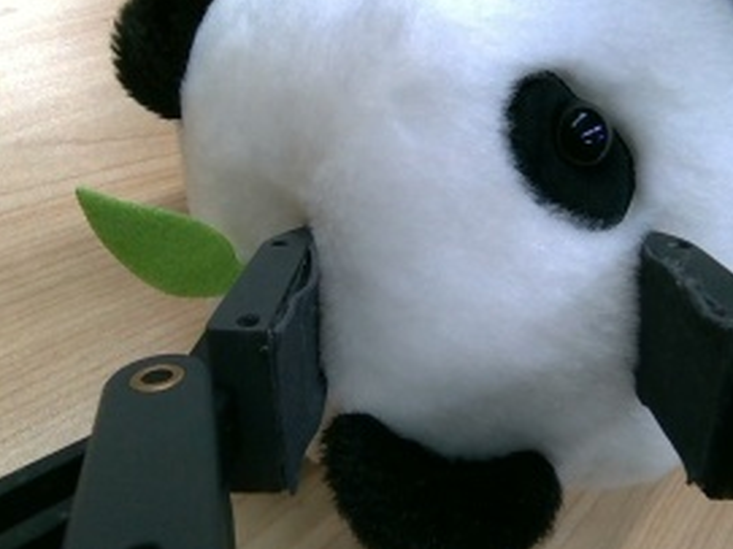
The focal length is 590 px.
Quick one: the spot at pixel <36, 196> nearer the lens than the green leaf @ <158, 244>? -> no
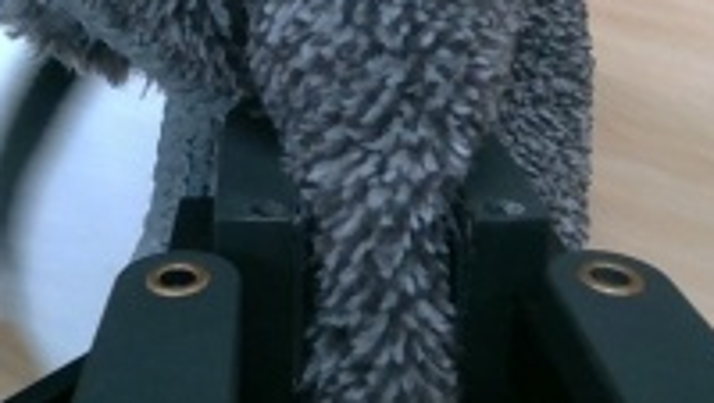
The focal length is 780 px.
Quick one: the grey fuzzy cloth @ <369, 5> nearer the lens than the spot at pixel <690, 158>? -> yes
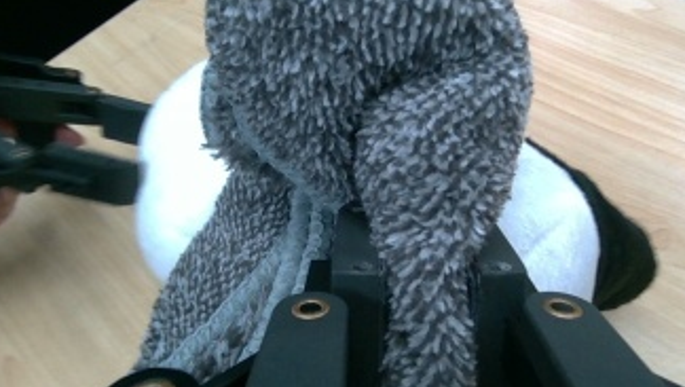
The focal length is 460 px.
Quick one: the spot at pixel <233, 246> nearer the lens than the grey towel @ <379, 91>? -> no
